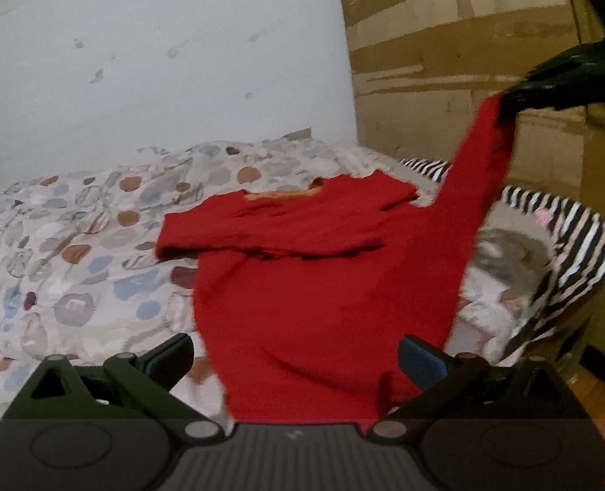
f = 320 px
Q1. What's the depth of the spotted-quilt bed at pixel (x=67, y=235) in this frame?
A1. Its depth is about 50.2 cm.

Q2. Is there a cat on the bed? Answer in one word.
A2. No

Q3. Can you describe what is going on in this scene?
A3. A long-sleeved top is spread out on a bed with a patterned cover, and one of its sleeves is being held up by a dark gripper at the right. Another gripper's open jaws are at the bottom of the view. Behind the bed are a pale wall and a brown panel that looks like taped cardboard.

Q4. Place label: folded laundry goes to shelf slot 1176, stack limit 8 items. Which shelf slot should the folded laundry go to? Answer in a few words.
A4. Shelf slot 1176

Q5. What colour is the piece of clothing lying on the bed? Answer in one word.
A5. Red

